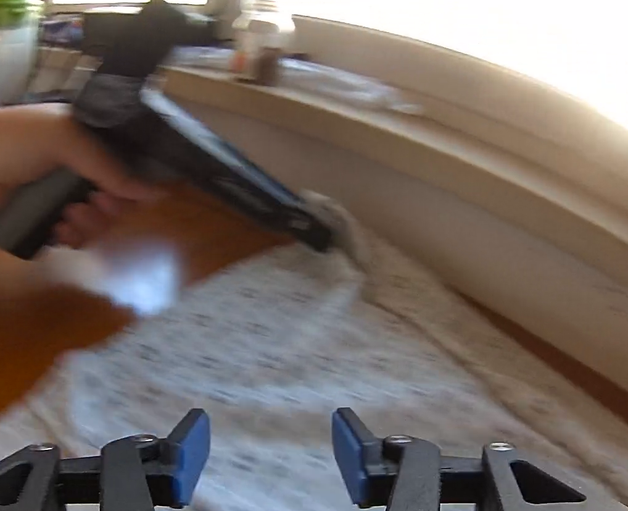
1. Between pixel (157,251) and pixel (250,87), which is at greater depth?
Pixel (250,87).
2. Identify whichever of pixel (145,12) and pixel (549,264) lies farther from the camera.
Pixel (549,264).
3. How far back from the lens is pixel (515,372)? A rough figure will do.
27 centimetres.
4. Measure how far pixel (68,179) and pixel (38,21) are from each other. A rough figure will do.
46 centimetres.
5. Which is closer to the camera if you compare pixel (68,179) and pixel (38,21)?
Pixel (68,179).
6. What's the as-the-crow-flies distance from pixel (157,251) to pixel (549,264)? A rough figure will do.
29 centimetres.
